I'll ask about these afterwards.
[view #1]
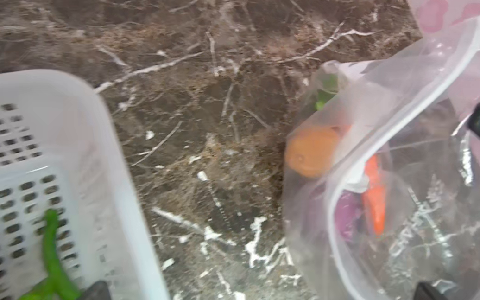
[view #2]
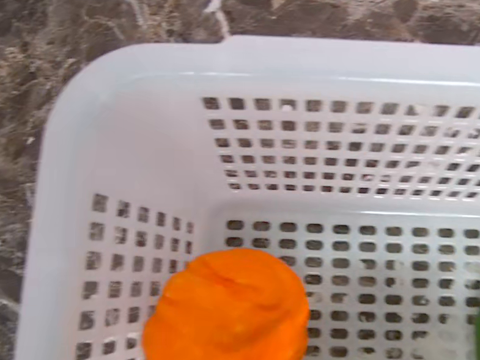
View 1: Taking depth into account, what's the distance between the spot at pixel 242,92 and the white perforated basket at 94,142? 0.200m.
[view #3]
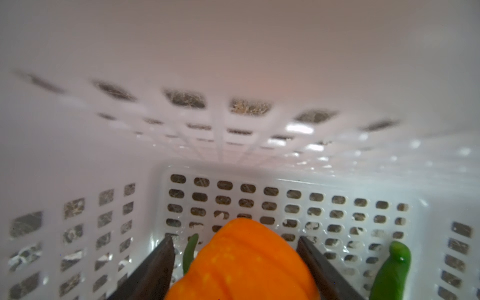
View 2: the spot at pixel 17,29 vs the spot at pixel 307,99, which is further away The spot at pixel 17,29.
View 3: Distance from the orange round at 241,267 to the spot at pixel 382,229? 0.115m.
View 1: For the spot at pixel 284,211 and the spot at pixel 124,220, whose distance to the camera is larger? The spot at pixel 284,211.
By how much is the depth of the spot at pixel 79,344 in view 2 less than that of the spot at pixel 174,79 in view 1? 0.191m.
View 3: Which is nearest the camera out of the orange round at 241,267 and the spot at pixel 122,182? The orange round at 241,267.
